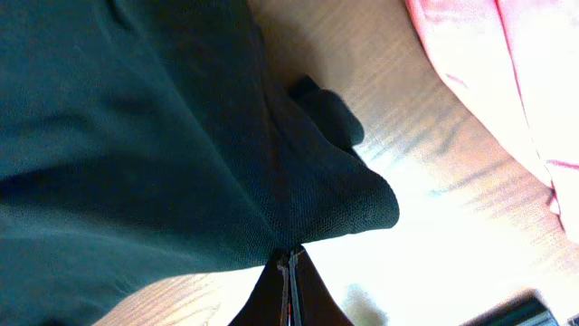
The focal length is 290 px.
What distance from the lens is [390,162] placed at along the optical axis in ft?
0.835

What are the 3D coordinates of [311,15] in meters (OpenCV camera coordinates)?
(0.018, -0.106, 0.212)

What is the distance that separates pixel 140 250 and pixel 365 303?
0.234m

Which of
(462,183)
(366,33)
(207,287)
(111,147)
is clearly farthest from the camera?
(207,287)

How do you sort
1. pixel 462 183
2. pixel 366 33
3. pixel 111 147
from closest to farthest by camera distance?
1. pixel 366 33
2. pixel 111 147
3. pixel 462 183

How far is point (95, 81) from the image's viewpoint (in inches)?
8.82

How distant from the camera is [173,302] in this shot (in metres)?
0.308

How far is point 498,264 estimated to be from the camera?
0.297m

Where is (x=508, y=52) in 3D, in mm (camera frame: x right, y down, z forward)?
(168, -83, 219)

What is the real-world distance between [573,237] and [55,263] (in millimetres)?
501

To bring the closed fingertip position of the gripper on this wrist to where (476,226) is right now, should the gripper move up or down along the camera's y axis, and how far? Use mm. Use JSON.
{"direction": "down", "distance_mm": 28}

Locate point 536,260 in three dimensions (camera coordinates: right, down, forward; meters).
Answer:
(0.254, 0.100, 0.295)

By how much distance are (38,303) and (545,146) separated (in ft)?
1.672

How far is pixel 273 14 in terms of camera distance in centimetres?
21.2

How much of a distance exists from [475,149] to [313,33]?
170mm

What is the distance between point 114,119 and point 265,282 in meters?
0.219

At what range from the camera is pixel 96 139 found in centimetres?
23.8

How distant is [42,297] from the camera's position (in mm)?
302

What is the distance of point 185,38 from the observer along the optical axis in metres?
0.191

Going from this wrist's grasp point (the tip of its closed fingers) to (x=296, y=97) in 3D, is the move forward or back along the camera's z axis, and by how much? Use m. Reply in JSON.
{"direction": "forward", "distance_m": 0.137}

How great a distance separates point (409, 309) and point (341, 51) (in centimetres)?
27.7

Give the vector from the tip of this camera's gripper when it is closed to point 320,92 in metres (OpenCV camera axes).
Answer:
(0.027, -0.088, 0.134)

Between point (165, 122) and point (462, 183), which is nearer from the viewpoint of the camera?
point (165, 122)

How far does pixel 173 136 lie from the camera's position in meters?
0.231

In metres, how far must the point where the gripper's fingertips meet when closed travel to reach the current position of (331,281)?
0.229

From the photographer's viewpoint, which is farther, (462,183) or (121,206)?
(462,183)

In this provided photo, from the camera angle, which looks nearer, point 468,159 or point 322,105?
point 322,105
